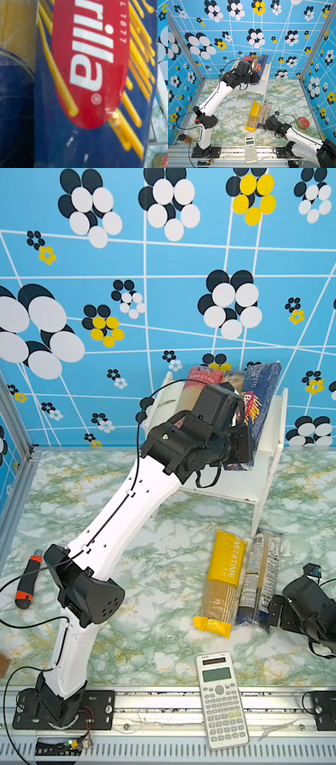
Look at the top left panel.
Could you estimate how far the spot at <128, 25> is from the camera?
66 mm

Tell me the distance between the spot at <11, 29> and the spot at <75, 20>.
37 mm

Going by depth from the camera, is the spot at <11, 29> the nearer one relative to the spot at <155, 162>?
Yes

